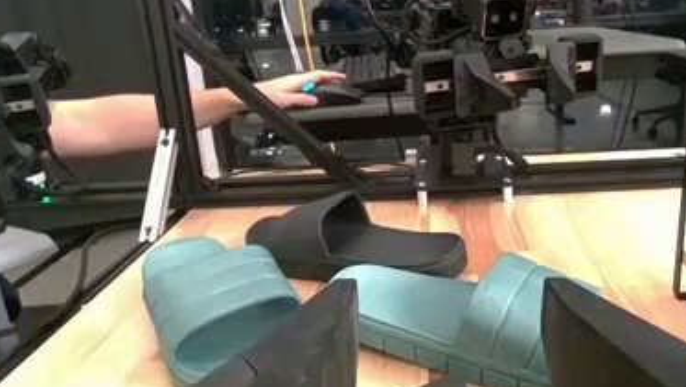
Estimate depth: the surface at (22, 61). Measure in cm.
61.1
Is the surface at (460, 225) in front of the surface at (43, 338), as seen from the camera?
no
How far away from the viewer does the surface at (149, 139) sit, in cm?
81.9
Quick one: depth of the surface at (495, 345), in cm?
36.6
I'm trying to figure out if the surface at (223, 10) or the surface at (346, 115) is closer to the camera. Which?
surface at (346, 115)
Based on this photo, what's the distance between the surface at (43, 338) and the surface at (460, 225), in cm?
41.3
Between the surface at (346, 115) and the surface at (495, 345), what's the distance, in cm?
74.0
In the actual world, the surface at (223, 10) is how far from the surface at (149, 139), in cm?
308.1
